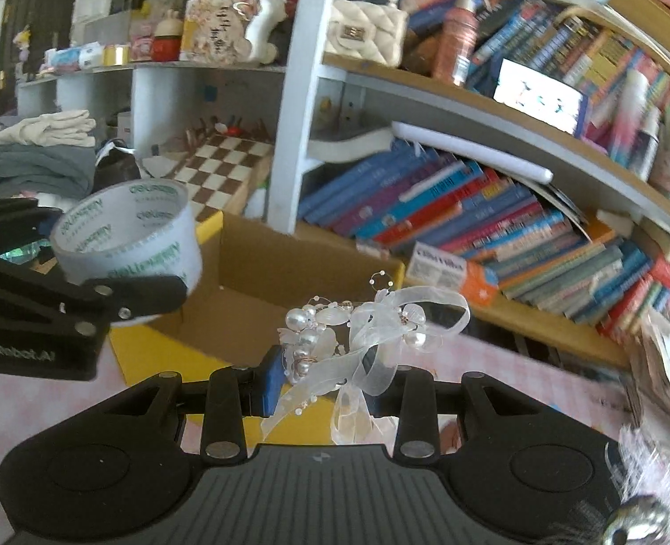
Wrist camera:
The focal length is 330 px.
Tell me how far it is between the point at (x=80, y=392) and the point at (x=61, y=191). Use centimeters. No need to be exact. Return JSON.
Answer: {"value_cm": 31}
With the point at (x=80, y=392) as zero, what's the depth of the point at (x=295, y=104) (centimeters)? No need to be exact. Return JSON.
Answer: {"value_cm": 14}
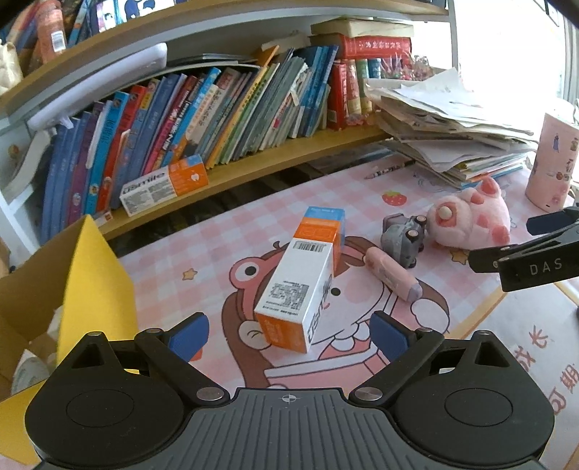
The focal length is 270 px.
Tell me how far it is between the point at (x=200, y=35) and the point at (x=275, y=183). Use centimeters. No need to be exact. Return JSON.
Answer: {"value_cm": 38}
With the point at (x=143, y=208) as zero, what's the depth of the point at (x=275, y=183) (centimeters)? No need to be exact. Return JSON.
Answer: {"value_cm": 22}
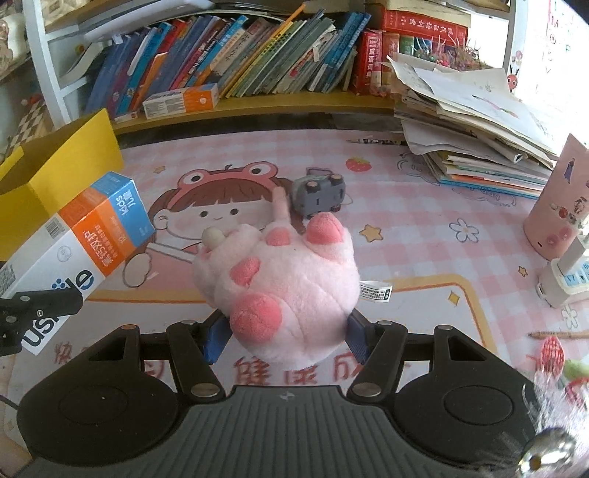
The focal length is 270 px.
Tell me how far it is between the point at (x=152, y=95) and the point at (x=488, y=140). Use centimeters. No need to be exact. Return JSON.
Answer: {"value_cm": 61}
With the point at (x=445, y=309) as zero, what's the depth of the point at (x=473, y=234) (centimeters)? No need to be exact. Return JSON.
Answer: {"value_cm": 6}
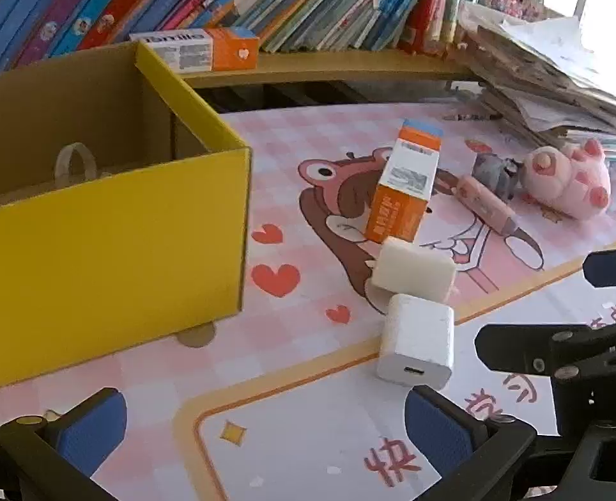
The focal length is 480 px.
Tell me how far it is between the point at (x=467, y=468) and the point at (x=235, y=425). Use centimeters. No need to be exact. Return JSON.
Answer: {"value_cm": 19}
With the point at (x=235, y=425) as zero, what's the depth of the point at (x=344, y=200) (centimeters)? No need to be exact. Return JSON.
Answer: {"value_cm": 18}
